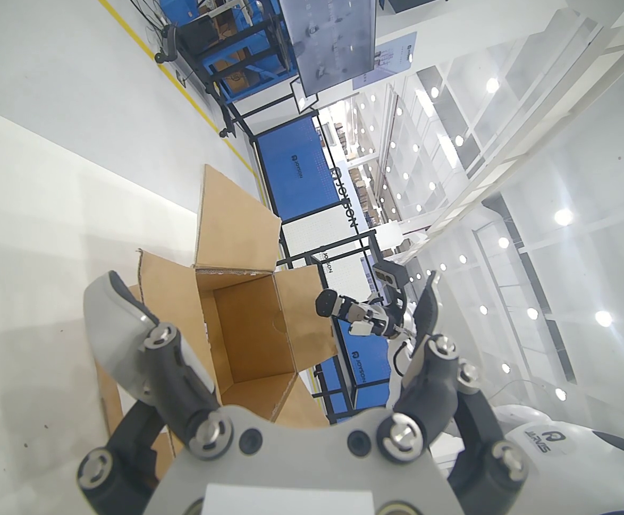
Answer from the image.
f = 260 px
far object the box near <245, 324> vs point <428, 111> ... point <428, 111>
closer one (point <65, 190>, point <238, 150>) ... point <65, 190>
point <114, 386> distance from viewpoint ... 287 mm
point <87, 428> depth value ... 254 mm
